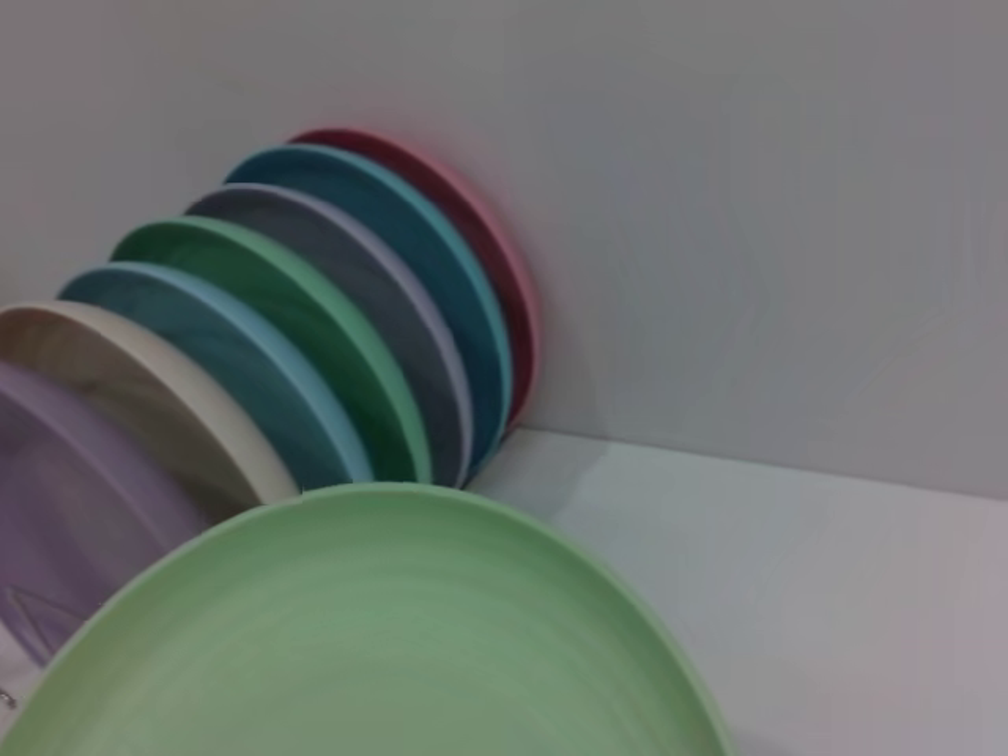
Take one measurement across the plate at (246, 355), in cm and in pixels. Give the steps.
True size: about 13.7 cm
Edge pixels: (107, 264), (370, 472)
Apparent size = sqrt((370 - 107)^2 + (472 - 264)^2) = 335 px
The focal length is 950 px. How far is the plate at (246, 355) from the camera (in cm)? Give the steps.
Distance from the camera = focal length * true size / apparent size = 950 * 13.7 / 335 = 38.9 cm
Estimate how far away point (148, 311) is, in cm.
38.4
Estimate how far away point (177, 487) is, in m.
0.33
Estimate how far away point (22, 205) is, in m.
0.64
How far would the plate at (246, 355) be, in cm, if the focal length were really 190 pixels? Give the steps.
Distance from the camera = focal length * true size / apparent size = 190 * 13.7 / 335 = 7.8 cm
